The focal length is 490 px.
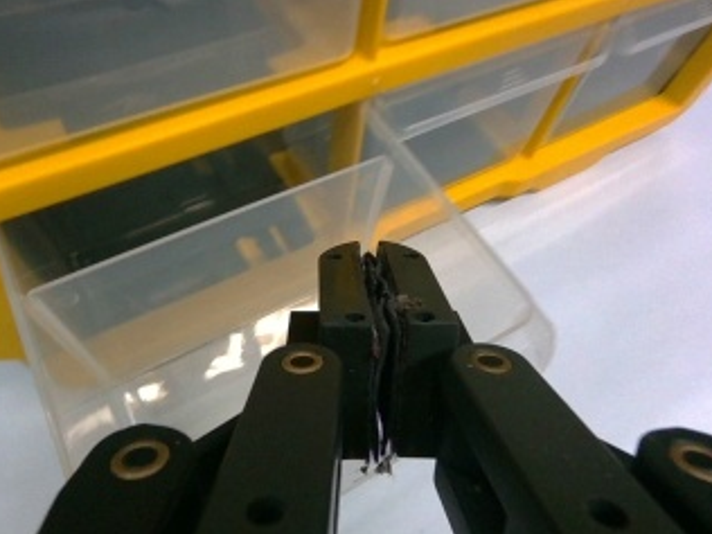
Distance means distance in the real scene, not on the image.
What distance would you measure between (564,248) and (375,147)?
0.154 meters

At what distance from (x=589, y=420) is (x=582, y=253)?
0.093 meters

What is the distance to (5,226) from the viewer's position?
12.7 cm

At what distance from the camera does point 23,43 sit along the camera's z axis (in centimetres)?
9.7

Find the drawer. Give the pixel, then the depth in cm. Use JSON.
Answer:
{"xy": [217, 291], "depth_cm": 16.9}

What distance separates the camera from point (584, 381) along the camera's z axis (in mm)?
234

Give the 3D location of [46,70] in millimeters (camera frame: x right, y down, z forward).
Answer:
(-69, -44, 103)

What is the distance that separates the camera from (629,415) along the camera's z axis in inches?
8.99

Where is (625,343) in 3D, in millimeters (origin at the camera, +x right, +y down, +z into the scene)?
(131, 38, 248)

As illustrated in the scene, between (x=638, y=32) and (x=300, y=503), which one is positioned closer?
(x=300, y=503)

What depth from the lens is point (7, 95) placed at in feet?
0.336

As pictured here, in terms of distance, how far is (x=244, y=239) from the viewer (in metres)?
0.150

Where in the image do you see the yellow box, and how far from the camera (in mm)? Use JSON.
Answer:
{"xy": [183, 134], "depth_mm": 129}

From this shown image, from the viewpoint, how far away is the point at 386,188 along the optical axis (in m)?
0.170

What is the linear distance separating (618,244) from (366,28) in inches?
8.12

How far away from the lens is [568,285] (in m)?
0.261

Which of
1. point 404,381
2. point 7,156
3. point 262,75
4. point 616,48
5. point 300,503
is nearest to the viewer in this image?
point 300,503

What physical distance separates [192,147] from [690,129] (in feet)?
1.141

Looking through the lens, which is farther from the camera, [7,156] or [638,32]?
[638,32]
